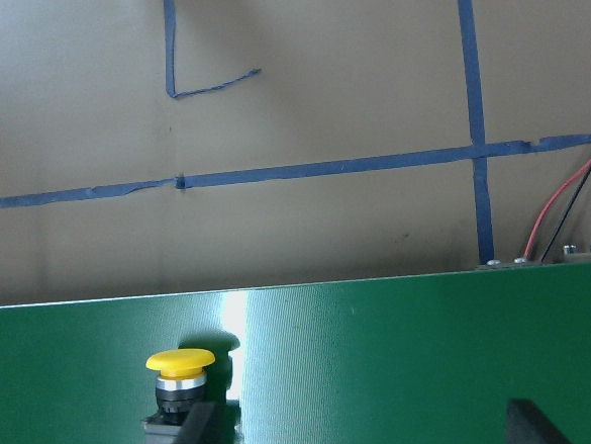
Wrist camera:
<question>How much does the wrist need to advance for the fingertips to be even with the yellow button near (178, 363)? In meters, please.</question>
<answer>Still 0.122 m.</answer>
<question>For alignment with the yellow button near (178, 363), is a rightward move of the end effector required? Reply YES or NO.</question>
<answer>NO</answer>
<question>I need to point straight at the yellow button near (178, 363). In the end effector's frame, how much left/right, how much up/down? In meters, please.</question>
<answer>It's 0.101 m left and 0.029 m down.</answer>
